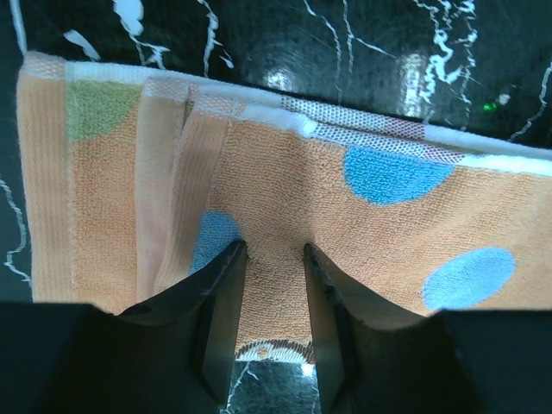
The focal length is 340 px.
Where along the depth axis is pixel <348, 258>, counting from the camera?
158 mm.

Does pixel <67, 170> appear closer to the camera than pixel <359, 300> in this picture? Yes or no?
No.

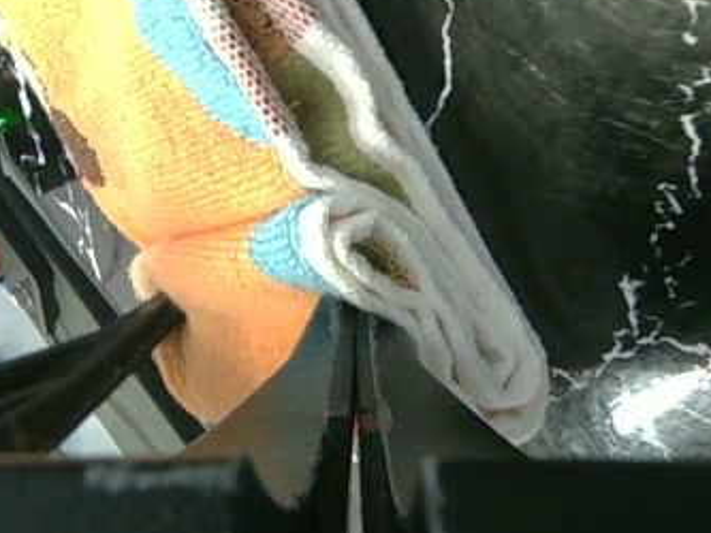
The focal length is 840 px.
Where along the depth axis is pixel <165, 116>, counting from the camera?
162 mm.

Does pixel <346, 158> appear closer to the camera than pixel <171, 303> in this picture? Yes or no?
Yes.

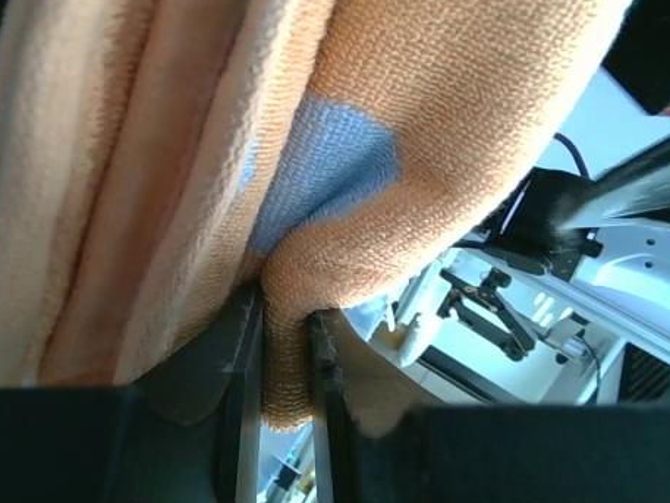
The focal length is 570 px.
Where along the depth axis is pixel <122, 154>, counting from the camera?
93 mm.

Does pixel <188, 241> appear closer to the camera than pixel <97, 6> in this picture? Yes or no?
No.

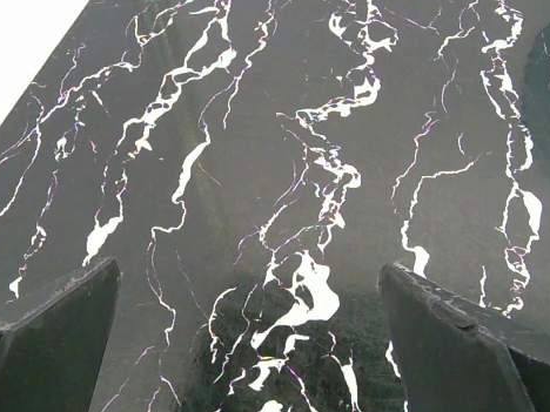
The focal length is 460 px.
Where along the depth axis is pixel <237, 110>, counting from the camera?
309 mm.

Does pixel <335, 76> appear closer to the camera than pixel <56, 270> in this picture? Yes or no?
No.

